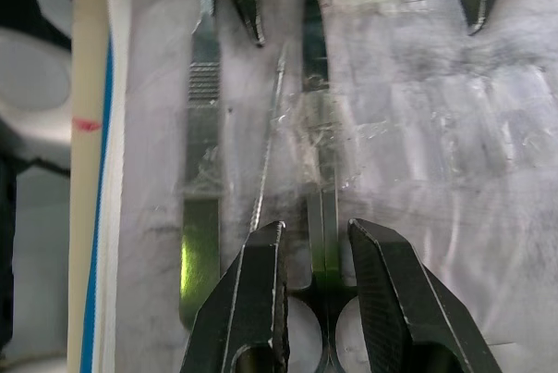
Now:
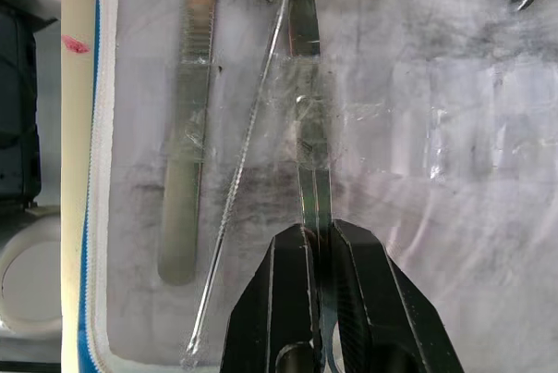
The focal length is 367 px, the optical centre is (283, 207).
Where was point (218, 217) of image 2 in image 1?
hidden
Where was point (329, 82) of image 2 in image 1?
[335, 110]
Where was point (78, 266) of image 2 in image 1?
[81, 333]
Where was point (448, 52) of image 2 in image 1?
[435, 72]
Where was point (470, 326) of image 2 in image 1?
[540, 332]
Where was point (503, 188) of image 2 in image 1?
[523, 181]
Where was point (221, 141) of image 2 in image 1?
[236, 173]
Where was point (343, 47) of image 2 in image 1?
[341, 81]
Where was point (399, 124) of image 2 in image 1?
[408, 136]
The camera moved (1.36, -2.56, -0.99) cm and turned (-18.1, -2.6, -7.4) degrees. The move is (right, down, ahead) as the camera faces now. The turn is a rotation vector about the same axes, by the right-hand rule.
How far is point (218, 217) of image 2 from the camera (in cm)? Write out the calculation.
Match in image 1: hidden, so can't triangulate
Depth ≈ 11.5 cm
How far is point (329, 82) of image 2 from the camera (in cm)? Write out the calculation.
Match in image 1: (335, 110)
Lens distortion: small
Corrected for the turn = (335, 110) rotated by (18.1, 2.6, 7.4) degrees = (384, -21)
Parallax in y = -21 − 82 = -103 px
Pixels from centre = -21 − 207 = -228 px
Depth = (focal length × move down − pixels from centre × move ahead) / parallax = (367 × (-2.56) − (-228) × (-0.99)) / (-103) = (-939.52 − 225.72) / (-103) = -1165.24 / (-103) = 11.3 cm
